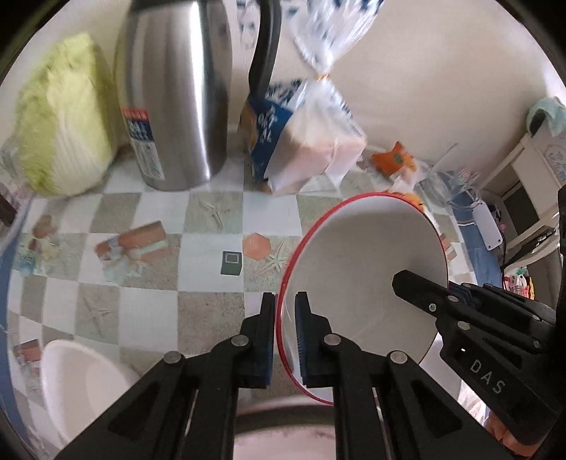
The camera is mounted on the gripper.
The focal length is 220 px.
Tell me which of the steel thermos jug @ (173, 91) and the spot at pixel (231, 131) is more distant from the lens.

the spot at pixel (231, 131)

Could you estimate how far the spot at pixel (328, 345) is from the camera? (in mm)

around 73 mm

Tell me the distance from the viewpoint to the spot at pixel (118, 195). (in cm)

around 21.8 cm

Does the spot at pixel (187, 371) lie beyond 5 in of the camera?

nope

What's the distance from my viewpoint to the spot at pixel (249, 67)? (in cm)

around 21.9 cm

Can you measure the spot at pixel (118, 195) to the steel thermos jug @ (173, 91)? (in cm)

around 15.9 cm

